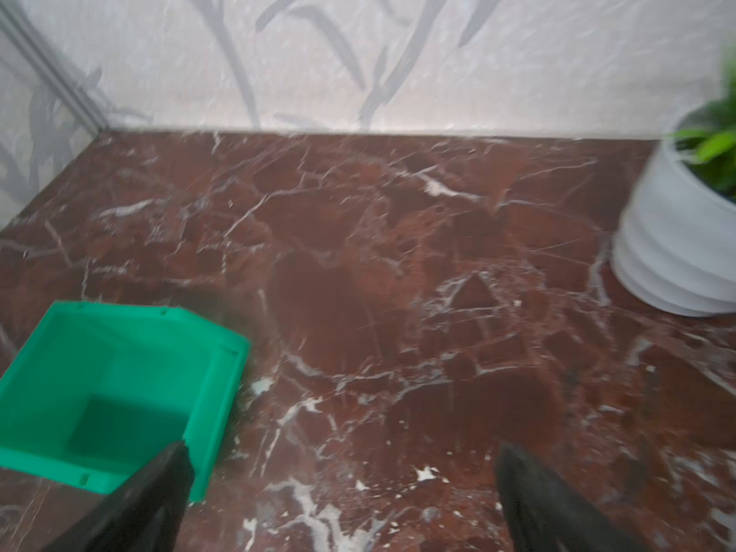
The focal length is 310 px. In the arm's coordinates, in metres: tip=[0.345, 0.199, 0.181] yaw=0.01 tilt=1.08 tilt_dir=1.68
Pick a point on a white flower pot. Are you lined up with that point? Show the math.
White flower pot: at (702, 257)
Where the gripper would land if lowered vertically: (379, 486)
Offset right in the image ≈ 0.229 m
Offset up in the image ≈ 0.113 m
Image right, in the arm's axes = (cos(yaw), sin(yaw)) = (cos(0.01), sin(0.01)) = (1.000, 0.010)
Image up, in the arm's axes = (-sin(yaw), cos(yaw)) = (-0.010, 1.000)
Move = offset right × image right + offset up × image up = 0.229 × (1.000, 0.010) + 0.113 × (-0.010, 1.000) = (0.228, 0.115) m
Target = tip + move = (0.345, 0.199) + (0.228, 0.115) = (0.573, 0.314) m
Distance to move = √(0.228² + 0.115²) = 0.255 m
Lined up (within 0.02 m)? 0.255 ≥ 0.02, so no
